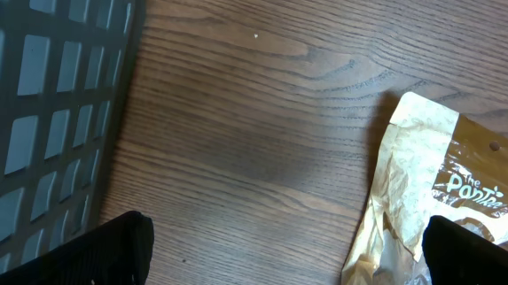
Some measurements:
**Question:** Calculate the end-effector-frame translation, excluding approach, that aligns the gripper with the grey basket at 53,99.
a: 113 millimetres left / 22 millimetres up
b: 113 millimetres left / 22 millimetres down
c: 113 millimetres right / 22 millimetres up
d: 113 millimetres right / 22 millimetres down
**Answer:** a

**Question:** Looking down the gripper's axis, how far ahead of the tips is the grey basket at 53,99?
a: 33 millimetres
b: 61 millimetres
c: 18 millimetres
**Answer:** b

